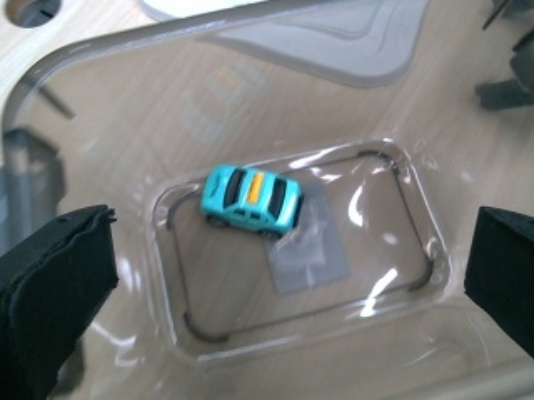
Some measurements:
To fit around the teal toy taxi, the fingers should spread 1.6 inches.
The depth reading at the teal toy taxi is 9.3 inches.
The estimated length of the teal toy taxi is 2.6 inches.
